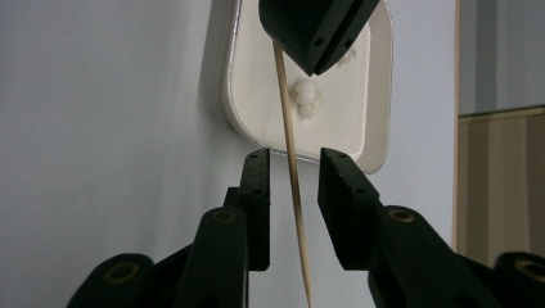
The depth of point <491, 49> is 1.27 m.
The depth at point <309, 236> is 0.18 m.
Measured point to point, point <491, 49> and point <172, 25> are 1.61 m apart.
